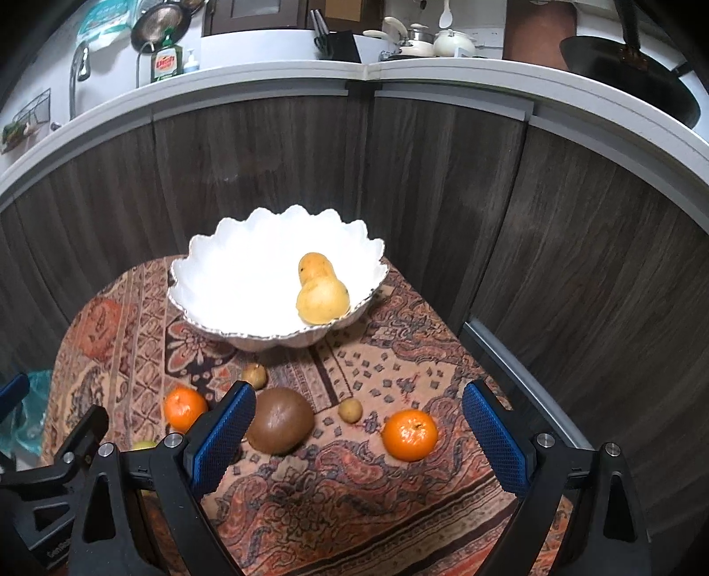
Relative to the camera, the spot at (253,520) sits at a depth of 6.4 inches.
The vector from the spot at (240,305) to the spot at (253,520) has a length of 10.4 inches.
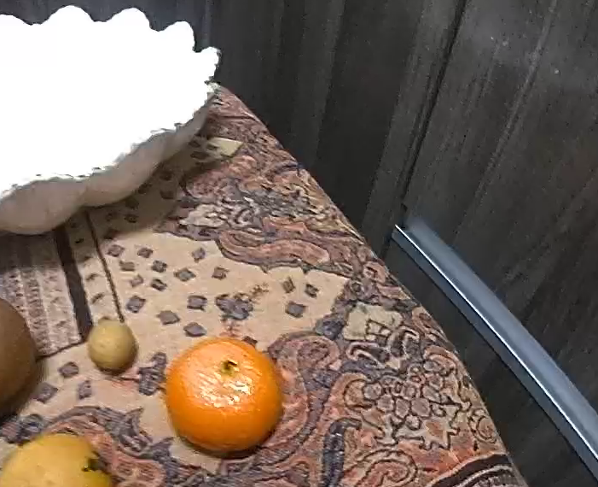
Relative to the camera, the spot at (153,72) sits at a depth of 15.2 inches.
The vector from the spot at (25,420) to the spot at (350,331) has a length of 6.4 inches.
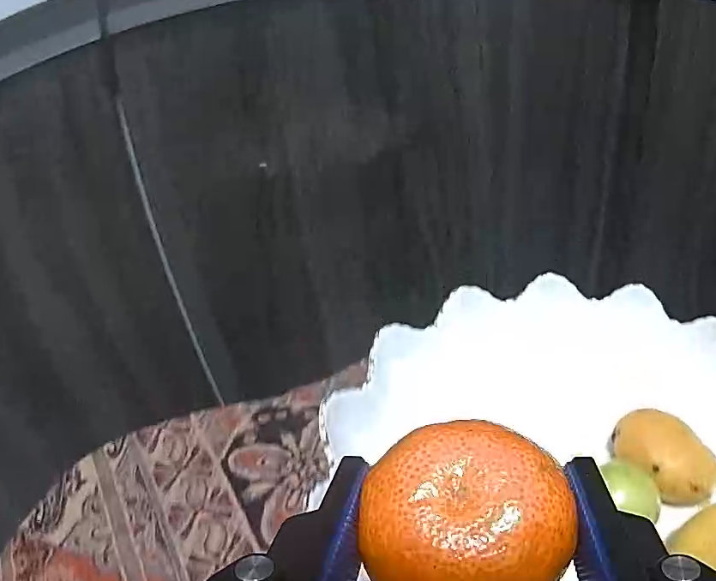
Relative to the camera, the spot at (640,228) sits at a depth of 19.2 inches.
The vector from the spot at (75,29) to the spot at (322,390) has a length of 12.1 inches.
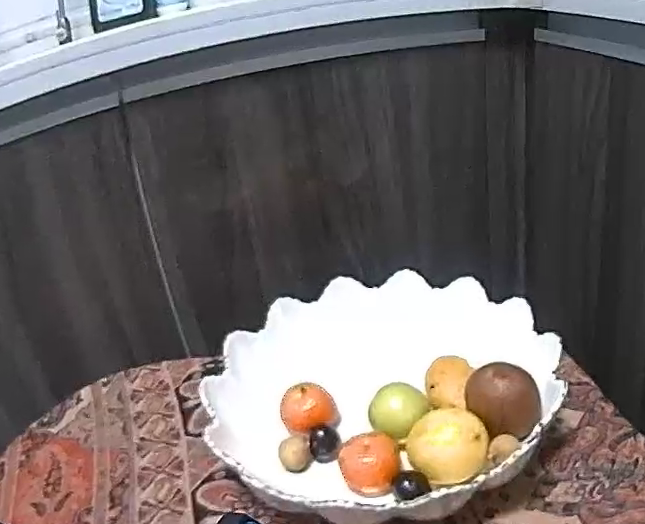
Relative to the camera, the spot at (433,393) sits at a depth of 18.7 inches.
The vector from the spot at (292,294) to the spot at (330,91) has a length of 9.4 inches.
